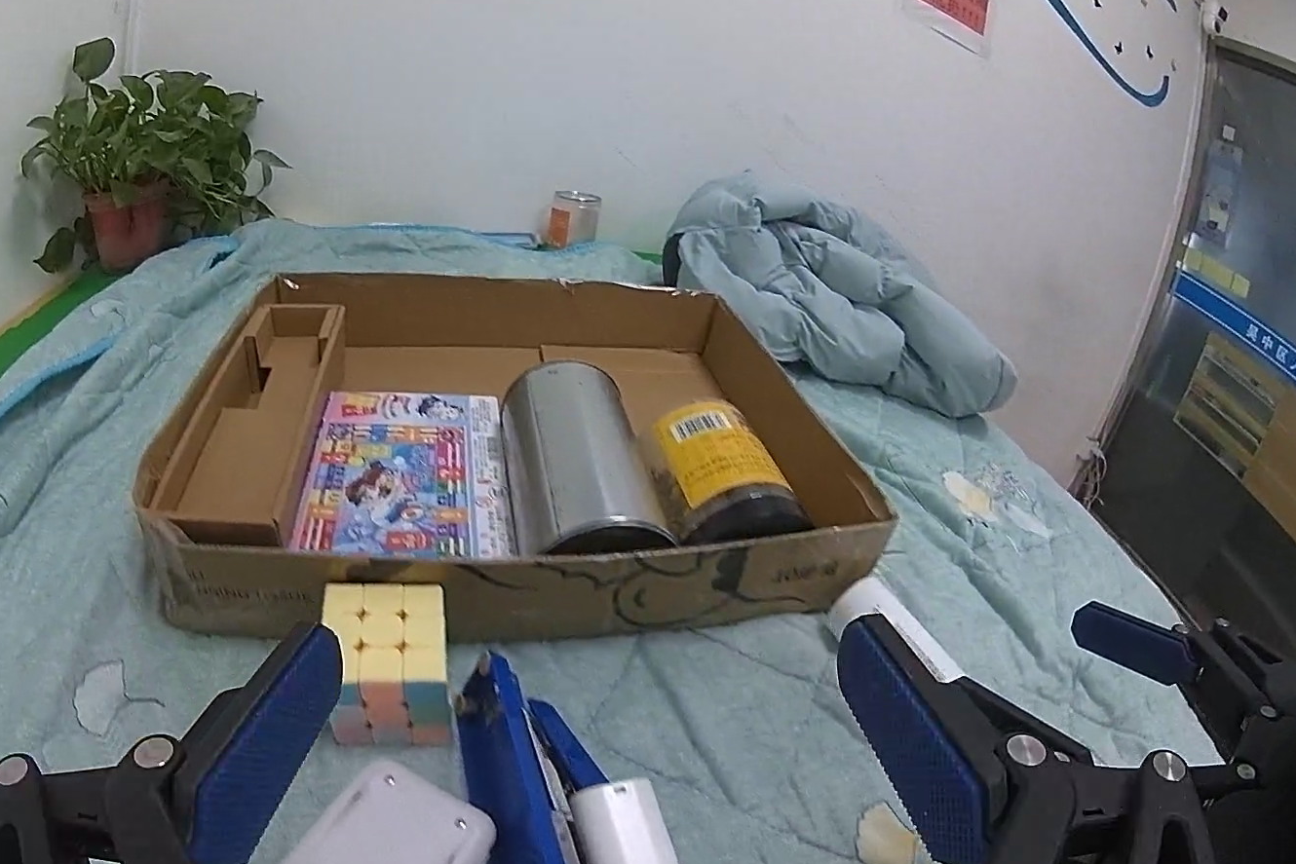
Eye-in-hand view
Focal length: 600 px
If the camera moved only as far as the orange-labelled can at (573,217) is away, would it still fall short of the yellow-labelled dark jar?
No.
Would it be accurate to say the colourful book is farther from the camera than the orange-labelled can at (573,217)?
No.
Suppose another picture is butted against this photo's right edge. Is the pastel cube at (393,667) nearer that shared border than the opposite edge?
No.
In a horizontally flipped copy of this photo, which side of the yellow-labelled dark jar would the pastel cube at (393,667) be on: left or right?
Right.
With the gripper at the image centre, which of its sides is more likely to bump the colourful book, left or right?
Left.
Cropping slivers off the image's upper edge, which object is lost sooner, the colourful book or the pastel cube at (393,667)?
The colourful book.
